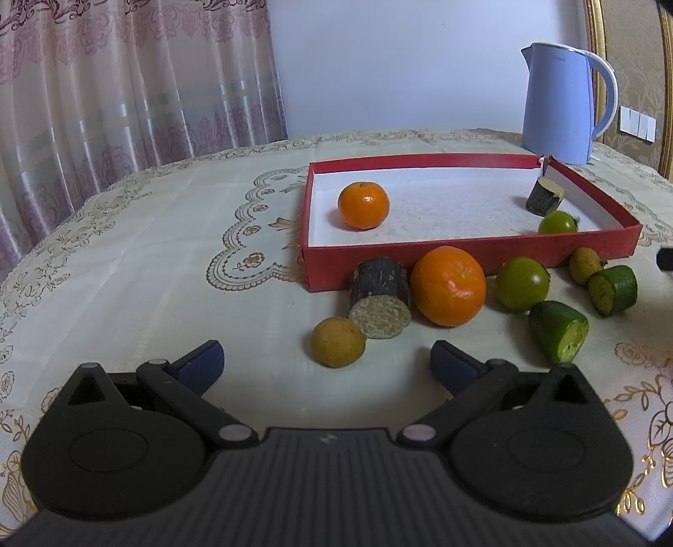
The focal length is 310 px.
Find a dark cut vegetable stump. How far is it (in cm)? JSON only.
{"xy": [379, 293], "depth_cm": 15.4}
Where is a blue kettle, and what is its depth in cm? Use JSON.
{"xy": [559, 116], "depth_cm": 40.1}
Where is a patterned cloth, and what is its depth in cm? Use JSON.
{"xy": [141, 278], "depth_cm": 24.1}
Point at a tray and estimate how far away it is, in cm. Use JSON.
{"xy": [466, 202], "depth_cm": 29.4}
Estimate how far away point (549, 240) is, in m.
0.178
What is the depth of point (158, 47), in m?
0.657
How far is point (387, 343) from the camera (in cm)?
16.4
